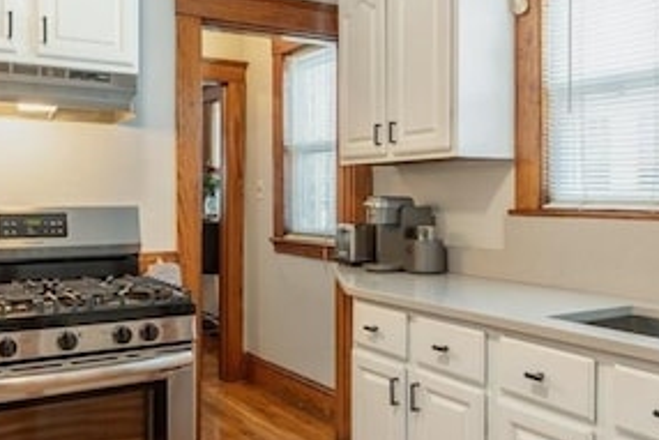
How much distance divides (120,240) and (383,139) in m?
1.16

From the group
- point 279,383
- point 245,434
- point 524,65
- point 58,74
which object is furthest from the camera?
point 279,383

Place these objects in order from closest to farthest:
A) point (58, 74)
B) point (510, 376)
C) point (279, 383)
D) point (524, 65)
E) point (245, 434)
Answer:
point (510, 376) → point (58, 74) → point (524, 65) → point (245, 434) → point (279, 383)

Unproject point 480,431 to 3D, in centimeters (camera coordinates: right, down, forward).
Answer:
(43, 61, 211)

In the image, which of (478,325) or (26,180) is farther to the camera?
(26,180)

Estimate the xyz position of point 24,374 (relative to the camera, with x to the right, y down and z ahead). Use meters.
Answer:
(-0.85, 0.43, 1.97)

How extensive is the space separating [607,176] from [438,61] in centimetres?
74

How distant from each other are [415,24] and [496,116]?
0.48 meters

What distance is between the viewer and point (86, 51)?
8.27 ft

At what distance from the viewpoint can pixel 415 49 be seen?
9.38ft

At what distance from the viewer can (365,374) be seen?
257cm

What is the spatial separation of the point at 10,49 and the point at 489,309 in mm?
1775

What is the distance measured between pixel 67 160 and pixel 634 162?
212cm

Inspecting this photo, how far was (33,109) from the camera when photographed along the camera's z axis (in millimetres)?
2584

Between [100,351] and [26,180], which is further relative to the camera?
[26,180]

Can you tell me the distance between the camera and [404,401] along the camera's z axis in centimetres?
240

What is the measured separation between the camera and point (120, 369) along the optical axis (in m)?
2.13

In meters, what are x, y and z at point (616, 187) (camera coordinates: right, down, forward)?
(1.00, -0.11, 2.58)

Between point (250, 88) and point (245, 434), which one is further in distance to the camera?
point (250, 88)

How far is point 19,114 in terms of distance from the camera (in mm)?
2697

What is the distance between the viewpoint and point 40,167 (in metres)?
2.78

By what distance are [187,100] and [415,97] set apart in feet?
3.26

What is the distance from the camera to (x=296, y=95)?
4.55m
